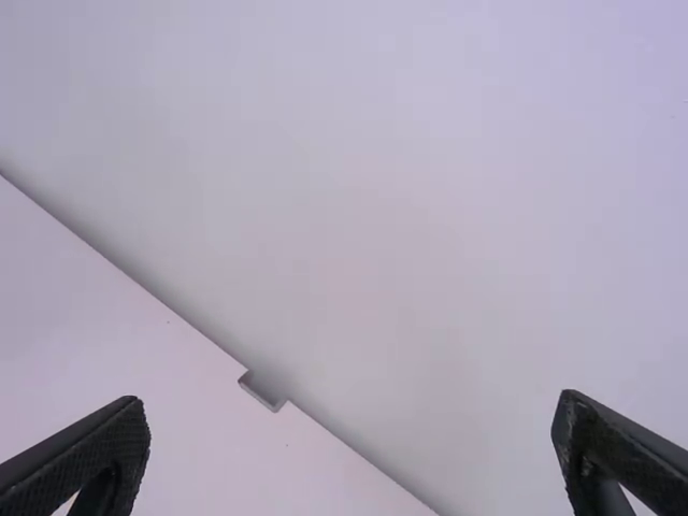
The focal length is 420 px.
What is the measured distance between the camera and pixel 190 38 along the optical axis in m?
0.494

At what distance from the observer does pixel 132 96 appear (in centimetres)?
54.6

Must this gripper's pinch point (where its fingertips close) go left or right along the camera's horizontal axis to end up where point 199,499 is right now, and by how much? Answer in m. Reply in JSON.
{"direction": "left", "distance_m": 0.141}

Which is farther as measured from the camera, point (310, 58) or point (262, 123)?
point (262, 123)

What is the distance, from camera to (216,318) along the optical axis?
0.592m

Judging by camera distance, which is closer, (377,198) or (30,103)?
(377,198)

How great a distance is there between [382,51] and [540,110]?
0.535 feet

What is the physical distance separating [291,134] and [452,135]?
0.587ft

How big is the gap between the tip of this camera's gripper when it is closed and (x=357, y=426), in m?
0.491

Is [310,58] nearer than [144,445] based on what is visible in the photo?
No

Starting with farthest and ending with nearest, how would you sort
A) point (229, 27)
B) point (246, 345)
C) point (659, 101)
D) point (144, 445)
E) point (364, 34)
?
point (246, 345), point (229, 27), point (364, 34), point (659, 101), point (144, 445)

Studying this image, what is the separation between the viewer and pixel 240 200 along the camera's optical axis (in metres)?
0.527

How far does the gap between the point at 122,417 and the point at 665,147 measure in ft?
1.440

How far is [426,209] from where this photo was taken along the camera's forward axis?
1.457 feet

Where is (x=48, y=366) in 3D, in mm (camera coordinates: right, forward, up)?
(-309, 435, -107)

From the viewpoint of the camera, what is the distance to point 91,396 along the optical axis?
431mm

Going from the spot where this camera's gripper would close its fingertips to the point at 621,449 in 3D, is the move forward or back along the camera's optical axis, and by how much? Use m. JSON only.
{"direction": "back", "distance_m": 0.024}

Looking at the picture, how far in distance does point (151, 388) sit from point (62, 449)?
0.451 metres

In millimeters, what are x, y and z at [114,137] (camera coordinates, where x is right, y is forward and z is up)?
(-318, 575, 173)

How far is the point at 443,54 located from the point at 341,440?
47.9 cm

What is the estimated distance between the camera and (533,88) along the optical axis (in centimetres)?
38.1

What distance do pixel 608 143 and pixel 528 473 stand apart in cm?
36.6

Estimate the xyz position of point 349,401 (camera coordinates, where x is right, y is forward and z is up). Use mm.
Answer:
(6, 545, -179)

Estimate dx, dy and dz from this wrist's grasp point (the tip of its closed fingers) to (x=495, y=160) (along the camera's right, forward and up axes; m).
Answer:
(0.144, 0.313, 0.134)

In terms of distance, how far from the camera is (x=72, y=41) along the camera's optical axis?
55.9cm

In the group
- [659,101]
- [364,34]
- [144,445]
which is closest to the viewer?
[144,445]

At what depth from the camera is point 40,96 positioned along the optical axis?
0.605m
